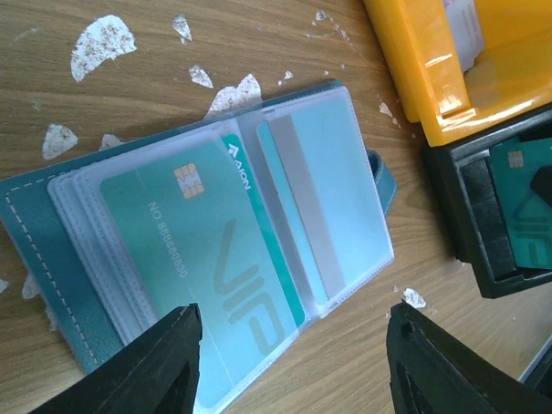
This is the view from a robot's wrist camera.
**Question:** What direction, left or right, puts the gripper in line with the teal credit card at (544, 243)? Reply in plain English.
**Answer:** For alignment with the teal credit card at (544, 243), the direction of travel is right.

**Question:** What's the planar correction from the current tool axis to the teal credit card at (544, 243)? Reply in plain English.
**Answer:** The in-plane displacement from the gripper axis to the teal credit card at (544, 243) amounts to 160 millimeters to the right and 50 millimeters down.

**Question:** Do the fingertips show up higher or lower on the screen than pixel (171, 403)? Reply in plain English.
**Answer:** In the shot, the fingertips appear higher than pixel (171, 403).

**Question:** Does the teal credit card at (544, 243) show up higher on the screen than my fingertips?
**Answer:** Yes.

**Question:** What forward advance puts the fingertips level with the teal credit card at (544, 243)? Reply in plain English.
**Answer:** Counting only the direction the gripper points, the teal credit card at (544, 243) is ahead of the jaw tips by 120 millimeters.

